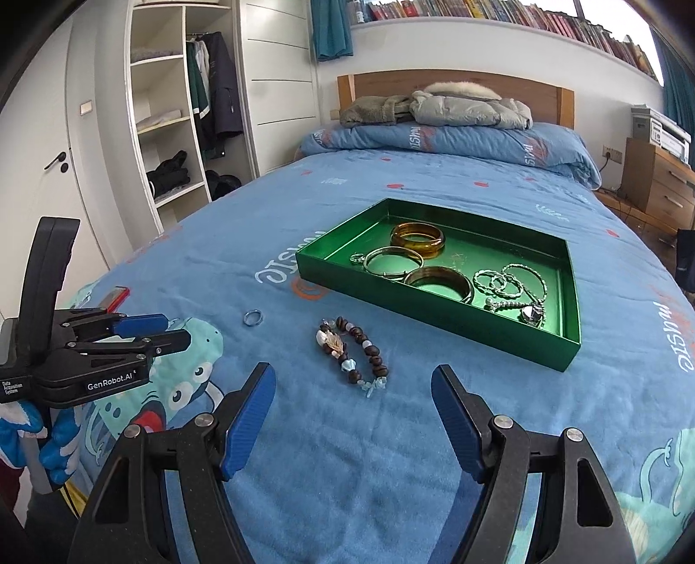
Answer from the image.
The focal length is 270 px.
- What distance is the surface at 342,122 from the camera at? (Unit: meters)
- Approx. 1.170 m.
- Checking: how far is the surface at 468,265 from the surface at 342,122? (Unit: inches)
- Approx. 48.6 in.
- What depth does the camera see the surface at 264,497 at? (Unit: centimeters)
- Approx. 13.2 cm.
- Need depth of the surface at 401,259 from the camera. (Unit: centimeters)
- Approx. 32.7 cm.
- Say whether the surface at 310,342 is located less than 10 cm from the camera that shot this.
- No.
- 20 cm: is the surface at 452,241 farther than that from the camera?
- Yes.
